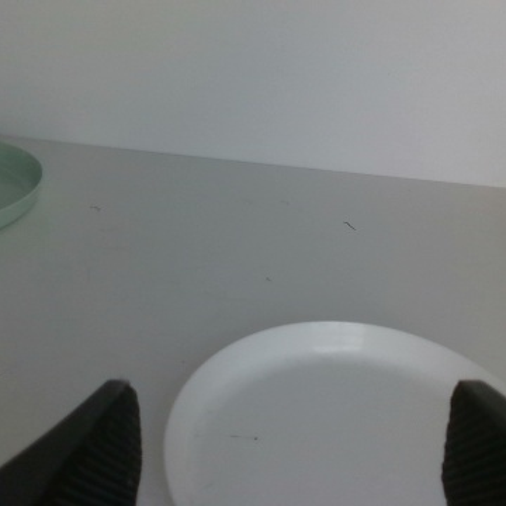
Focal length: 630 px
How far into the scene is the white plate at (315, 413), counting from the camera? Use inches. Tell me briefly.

Relative to the camera, the white plate at (315, 413) sits at a depth of 13.7 inches.

